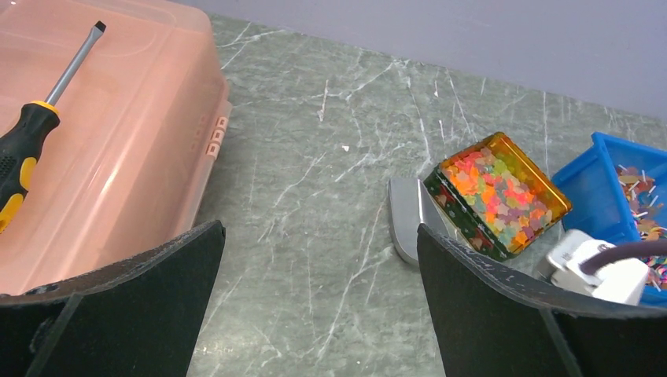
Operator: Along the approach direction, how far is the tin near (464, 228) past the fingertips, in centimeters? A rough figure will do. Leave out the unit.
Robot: 20
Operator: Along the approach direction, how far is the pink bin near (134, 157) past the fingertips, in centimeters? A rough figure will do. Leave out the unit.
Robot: 10
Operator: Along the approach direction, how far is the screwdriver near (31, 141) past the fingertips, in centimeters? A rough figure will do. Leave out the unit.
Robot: 8
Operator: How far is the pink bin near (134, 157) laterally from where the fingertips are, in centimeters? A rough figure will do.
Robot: left by 15
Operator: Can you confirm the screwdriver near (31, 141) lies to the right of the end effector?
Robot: no
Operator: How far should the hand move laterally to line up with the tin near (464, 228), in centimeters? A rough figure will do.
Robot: right by 20
